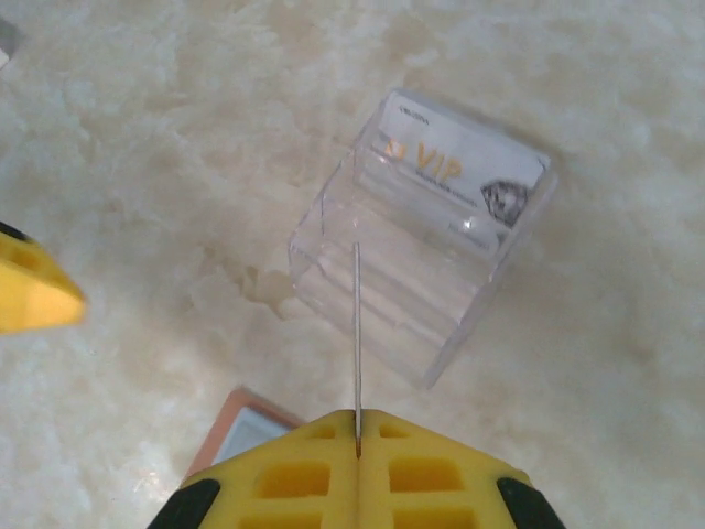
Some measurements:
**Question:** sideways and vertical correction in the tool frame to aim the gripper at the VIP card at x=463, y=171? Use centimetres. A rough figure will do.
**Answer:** right: 6, up: 2

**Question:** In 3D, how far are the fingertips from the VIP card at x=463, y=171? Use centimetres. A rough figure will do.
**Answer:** 17

